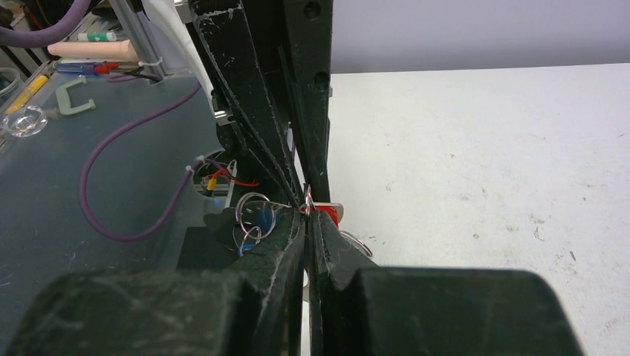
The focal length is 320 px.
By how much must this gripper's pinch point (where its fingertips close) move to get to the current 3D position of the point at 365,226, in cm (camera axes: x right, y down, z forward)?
(7.3, 4.6, 27.5)

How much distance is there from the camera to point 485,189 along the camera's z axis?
0.451m

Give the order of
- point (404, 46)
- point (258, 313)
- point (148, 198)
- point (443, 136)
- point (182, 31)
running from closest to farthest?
point (258, 313), point (182, 31), point (148, 198), point (443, 136), point (404, 46)

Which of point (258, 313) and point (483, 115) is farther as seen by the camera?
point (483, 115)

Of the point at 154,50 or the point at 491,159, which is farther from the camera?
the point at 154,50

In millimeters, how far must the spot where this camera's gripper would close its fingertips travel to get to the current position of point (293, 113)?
54

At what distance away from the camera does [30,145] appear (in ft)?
1.851

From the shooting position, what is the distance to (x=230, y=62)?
0.474 feet

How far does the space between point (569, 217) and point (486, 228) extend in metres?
0.112

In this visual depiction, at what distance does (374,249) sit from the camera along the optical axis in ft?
1.324

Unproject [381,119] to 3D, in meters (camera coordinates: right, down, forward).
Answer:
(0.118, -0.101, 0.555)

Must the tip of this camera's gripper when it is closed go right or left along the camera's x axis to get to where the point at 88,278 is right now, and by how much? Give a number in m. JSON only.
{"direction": "left", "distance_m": 0.021}

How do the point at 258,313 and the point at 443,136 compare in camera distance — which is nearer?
the point at 258,313

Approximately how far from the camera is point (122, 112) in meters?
0.608

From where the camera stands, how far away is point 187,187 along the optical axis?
486mm

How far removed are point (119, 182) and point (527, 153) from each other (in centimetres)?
62.9

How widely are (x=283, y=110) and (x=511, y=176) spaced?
420 millimetres

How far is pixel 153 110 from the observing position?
0.605 meters

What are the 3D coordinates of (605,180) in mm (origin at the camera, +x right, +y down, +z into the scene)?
(412, 4, 448)

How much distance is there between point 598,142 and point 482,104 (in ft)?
0.580

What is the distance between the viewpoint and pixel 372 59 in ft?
2.190

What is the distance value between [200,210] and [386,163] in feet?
0.928

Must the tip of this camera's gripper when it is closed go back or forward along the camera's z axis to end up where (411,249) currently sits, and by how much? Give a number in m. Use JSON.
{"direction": "forward", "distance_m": 0.250}

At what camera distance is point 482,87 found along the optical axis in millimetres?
594

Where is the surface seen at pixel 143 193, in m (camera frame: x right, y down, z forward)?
(-0.255, 0.025, 0.481)

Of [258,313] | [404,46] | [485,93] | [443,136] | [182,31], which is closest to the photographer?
[258,313]

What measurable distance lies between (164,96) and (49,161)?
222 millimetres
